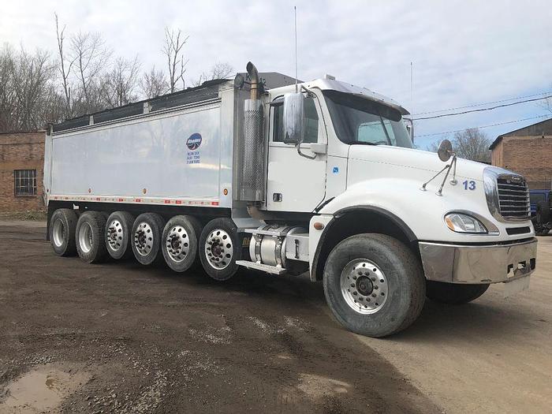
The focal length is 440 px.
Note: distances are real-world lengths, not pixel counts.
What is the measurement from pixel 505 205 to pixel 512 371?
1.68 meters

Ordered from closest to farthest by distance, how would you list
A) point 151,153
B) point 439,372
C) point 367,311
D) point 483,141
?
point 439,372 → point 367,311 → point 151,153 → point 483,141

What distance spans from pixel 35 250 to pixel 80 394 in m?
9.19

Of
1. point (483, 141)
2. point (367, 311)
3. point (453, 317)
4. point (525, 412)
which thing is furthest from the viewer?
point (483, 141)

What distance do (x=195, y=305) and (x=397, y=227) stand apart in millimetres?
2878

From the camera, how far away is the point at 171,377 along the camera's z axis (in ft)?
11.6

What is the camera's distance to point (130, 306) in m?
5.75

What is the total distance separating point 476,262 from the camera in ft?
13.9

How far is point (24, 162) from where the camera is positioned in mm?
25391

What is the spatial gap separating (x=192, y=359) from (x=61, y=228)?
7622 mm

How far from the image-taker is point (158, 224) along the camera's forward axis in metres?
7.78

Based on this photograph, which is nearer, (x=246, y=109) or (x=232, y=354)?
(x=232, y=354)

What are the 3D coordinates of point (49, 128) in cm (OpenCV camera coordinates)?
(-560, -193, 1075)

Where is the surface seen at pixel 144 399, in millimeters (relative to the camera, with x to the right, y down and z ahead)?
(-953, 1396, 3160)

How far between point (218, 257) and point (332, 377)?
339 centimetres

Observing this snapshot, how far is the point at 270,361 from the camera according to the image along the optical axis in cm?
396

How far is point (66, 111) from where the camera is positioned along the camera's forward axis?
36312 mm

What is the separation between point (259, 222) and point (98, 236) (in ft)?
13.3

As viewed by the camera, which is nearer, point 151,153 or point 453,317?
point 453,317

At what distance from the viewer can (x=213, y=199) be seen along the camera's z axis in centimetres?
681

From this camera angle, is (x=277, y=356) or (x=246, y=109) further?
(x=246, y=109)

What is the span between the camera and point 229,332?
4.77 meters

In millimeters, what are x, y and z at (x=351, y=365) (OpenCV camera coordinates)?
(680, 1430, 3930)
